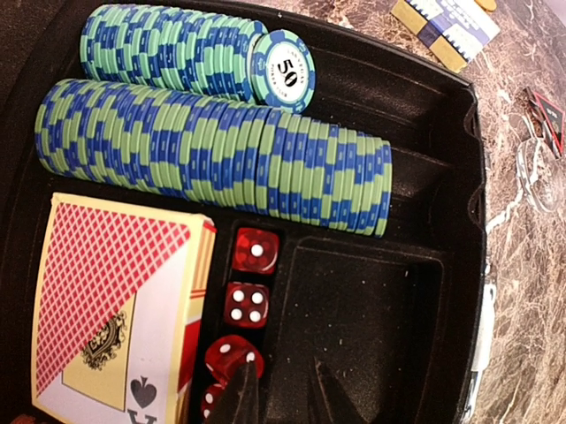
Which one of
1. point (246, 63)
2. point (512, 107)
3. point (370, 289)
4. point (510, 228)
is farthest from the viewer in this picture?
point (512, 107)

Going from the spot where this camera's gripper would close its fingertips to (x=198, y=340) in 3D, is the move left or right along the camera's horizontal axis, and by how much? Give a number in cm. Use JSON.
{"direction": "left", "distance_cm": 3.2}

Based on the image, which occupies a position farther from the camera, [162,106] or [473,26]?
[473,26]

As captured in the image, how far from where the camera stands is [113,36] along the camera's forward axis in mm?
93

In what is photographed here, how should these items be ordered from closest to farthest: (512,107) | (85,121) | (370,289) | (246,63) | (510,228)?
(85,121) < (246,63) < (370,289) < (510,228) < (512,107)

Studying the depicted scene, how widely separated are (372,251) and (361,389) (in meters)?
0.07

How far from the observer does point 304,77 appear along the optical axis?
132 millimetres

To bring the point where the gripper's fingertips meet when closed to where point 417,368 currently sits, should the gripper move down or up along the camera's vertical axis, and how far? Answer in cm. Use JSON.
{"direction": "down", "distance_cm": 1.8}

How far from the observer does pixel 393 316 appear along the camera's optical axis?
0.13 meters

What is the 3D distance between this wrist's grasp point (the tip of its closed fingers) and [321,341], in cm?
3.6

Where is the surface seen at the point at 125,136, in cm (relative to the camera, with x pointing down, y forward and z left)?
(-2.5, 8.7, 4.8)

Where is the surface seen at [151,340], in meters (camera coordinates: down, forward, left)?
(0.040, 0.085, 0.039)

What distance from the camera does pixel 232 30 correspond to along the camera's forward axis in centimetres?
10.2

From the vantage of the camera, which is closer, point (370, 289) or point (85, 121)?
point (85, 121)

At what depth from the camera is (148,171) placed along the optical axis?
93mm

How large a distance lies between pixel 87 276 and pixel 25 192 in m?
0.04

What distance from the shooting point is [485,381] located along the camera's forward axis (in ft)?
0.46

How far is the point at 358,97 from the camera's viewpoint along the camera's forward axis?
5.74 inches

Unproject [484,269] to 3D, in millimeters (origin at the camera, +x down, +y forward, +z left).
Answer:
(24, 106, -88)

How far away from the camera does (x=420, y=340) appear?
12.1 cm

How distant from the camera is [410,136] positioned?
0.15 metres

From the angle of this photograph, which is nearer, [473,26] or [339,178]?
[339,178]

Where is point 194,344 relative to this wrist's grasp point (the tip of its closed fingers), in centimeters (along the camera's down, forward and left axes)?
(-0.7, 0.7, 3.2)

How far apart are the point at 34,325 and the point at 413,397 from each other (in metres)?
0.16

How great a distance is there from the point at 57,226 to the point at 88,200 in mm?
17

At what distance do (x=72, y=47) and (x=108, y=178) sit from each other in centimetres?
6.1

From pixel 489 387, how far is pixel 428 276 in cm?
10.8
